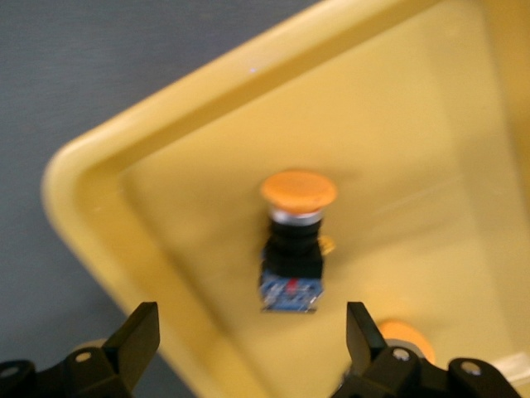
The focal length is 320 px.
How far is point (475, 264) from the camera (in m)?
0.211
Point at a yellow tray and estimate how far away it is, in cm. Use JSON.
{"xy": [398, 99], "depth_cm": 17.2}
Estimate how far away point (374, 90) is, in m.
0.170
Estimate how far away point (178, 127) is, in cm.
16.6
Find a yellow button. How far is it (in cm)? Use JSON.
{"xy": [295, 191], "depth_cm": 16.3}
